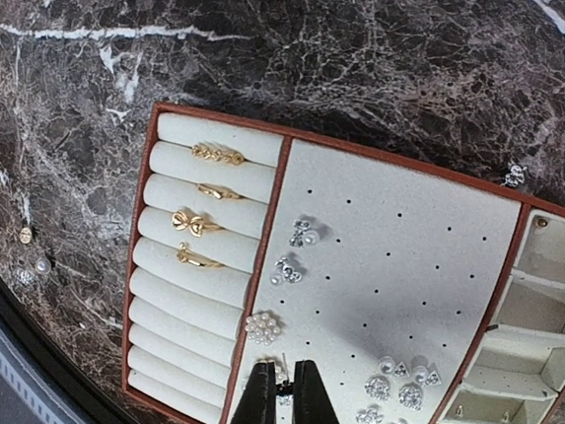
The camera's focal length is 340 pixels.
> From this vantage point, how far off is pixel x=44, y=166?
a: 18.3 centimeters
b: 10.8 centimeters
a
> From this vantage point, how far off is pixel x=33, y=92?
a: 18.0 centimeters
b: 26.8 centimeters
a
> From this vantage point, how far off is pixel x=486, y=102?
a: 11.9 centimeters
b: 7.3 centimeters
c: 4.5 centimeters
a
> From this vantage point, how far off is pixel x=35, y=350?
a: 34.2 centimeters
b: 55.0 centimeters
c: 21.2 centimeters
c
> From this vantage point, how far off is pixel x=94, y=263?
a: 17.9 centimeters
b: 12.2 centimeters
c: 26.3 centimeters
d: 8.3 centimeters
a
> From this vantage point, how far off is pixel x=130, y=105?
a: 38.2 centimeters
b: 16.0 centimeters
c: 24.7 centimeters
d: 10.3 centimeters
b
